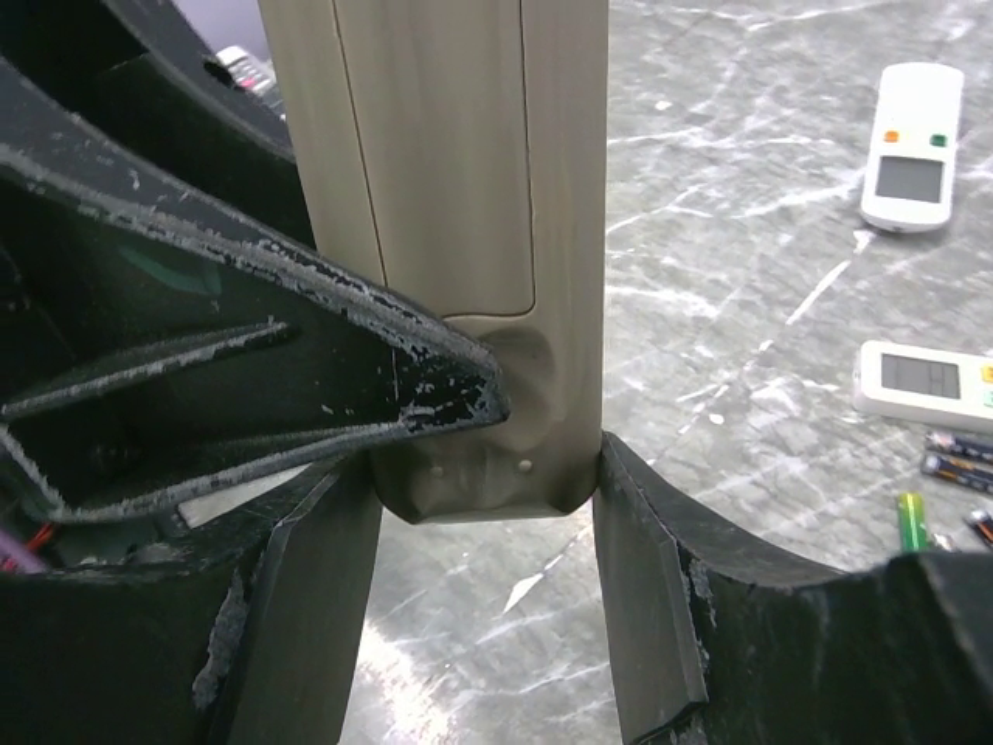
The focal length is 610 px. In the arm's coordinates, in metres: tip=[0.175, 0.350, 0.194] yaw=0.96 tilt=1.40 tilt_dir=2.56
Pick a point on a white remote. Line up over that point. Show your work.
White remote: pixel (919, 107)
Spot straight below the gripper: (486, 444)
Gap right in the image ≈ 0.250 m
Gap up in the image ≈ 0.290 m
Image right, in the arm's axes = (cos(yaw), sin(yaw)) = (cos(0.96), sin(0.96)) = (0.574, 0.819)
Image up, in the arm's axes = (-sin(yaw), cos(yaw)) = (-0.819, 0.574)
Move = gap right × image right + gap up × image up = 0.250 × (0.574, 0.819) + 0.290 × (-0.819, 0.574) = (-0.094, 0.371) m
Goal = tip + move = (0.175, 0.350) + (-0.094, 0.371) = (0.081, 0.721) m
Length of the move = √((-0.094)² + 0.371²) = 0.383 m
Lined up before the move (within 0.02 m)? 0.383 ≥ 0.02, so no
